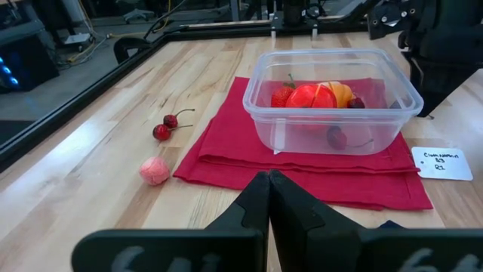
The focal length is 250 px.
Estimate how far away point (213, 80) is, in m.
0.49
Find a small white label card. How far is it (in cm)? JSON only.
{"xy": [441, 162], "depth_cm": 25.8}
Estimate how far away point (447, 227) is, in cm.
20.7
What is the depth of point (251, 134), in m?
0.33
